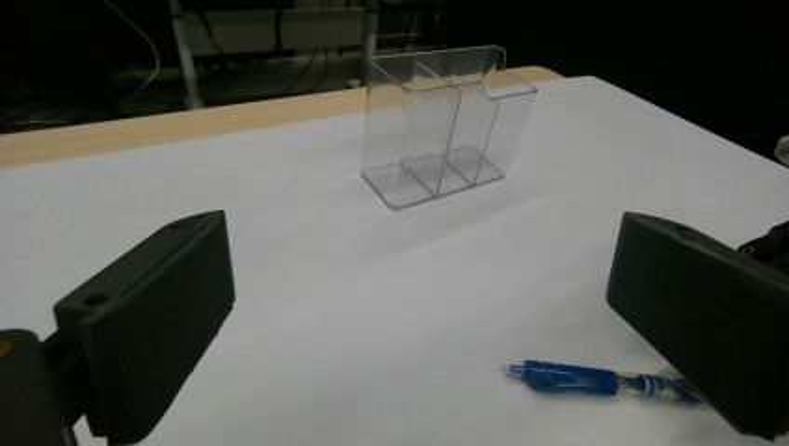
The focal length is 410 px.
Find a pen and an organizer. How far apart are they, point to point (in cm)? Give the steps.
Pen: pixel (596, 381), depth ≈ 22.4 cm
Organizer: pixel (447, 127), depth ≈ 29.5 cm
Offset in the image plane ≈ 17.5 cm
Depth offset = 29.5 − 22.4 = 7.1 cm
Total distance = √(offset in the image plane² + depth offset²) = √(17.5² + 7.1²) = 18.9 cm
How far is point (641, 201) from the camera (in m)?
0.379
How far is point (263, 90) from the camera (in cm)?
182.5
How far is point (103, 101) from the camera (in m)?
1.357
